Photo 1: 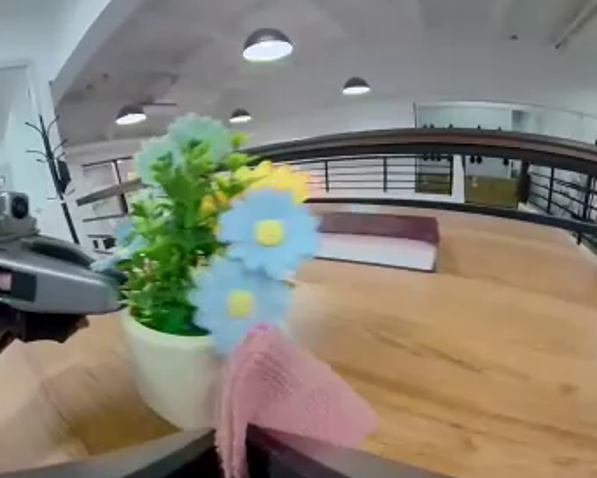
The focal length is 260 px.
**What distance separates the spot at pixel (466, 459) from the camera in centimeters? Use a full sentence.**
In camera coordinates, the spot at pixel (466, 459) has a depth of 11.2 cm.

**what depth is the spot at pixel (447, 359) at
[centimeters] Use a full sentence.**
In this image, the depth of the spot at pixel (447, 359) is roughly 19.9 cm.

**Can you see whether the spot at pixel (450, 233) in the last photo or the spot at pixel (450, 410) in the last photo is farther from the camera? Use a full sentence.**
Depth comparison of the spot at pixel (450, 233) in the last photo and the spot at pixel (450, 410) in the last photo: the farther is the spot at pixel (450, 233) in the last photo.

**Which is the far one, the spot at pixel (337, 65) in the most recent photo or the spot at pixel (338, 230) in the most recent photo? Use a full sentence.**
Of the two, the spot at pixel (337, 65) in the most recent photo and the spot at pixel (338, 230) in the most recent photo, the farther is the spot at pixel (337, 65) in the most recent photo.

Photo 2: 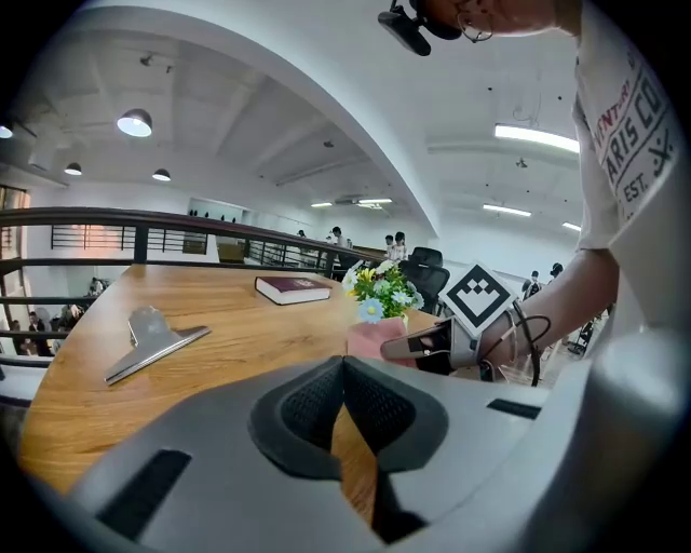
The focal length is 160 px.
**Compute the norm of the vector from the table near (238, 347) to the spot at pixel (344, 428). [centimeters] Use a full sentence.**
Measured point to point, the table near (238, 347) and the spot at pixel (344, 428) are 19.2 cm apart.

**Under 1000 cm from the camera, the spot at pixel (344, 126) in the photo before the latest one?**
Yes

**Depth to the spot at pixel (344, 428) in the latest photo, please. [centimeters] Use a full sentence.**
Relative to the camera, the spot at pixel (344, 428) in the latest photo sits at a depth of 13.6 cm.

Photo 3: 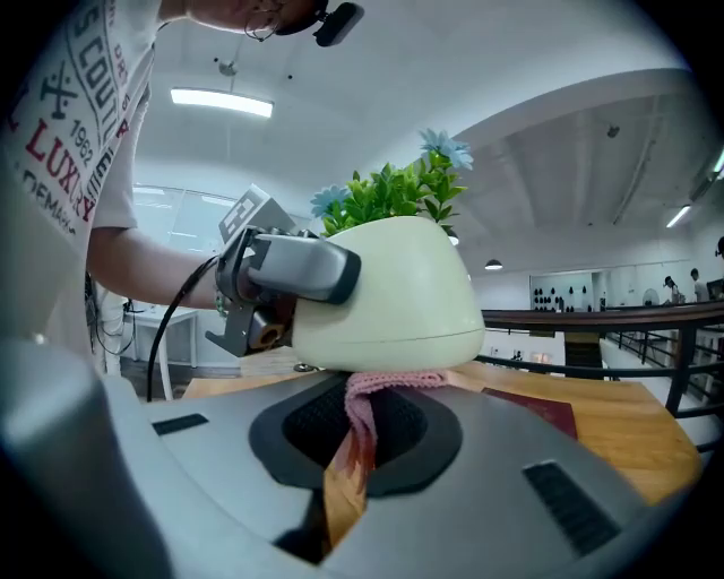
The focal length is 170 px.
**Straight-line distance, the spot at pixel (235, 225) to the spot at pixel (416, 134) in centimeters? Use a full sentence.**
distance from the spot at pixel (235, 225) to the spot at pixel (416, 134) is roughly 172.4 cm

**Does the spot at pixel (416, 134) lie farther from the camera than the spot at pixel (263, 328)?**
Yes

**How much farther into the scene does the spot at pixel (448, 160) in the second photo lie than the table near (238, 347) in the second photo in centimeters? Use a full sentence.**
Compared with the table near (238, 347) in the second photo, the spot at pixel (448, 160) in the second photo is farther from the lens by 241.6 cm.

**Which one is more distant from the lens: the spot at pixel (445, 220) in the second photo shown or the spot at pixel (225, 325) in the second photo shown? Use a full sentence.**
Looking at the spot at pixel (445, 220) in the second photo shown and the spot at pixel (225, 325) in the second photo shown, the one further back is the spot at pixel (445, 220) in the second photo shown.

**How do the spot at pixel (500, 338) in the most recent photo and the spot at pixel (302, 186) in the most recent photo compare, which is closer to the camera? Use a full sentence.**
Out of the spot at pixel (500, 338) in the most recent photo and the spot at pixel (302, 186) in the most recent photo, closest to the camera is the spot at pixel (302, 186) in the most recent photo.

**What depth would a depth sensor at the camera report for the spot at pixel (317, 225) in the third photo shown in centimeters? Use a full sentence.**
Looking through the camera, the spot at pixel (317, 225) in the third photo shown is about 260.6 cm away.

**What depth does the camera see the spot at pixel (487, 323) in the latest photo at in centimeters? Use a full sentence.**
The spot at pixel (487, 323) in the latest photo sits 71.1 cm from the camera.

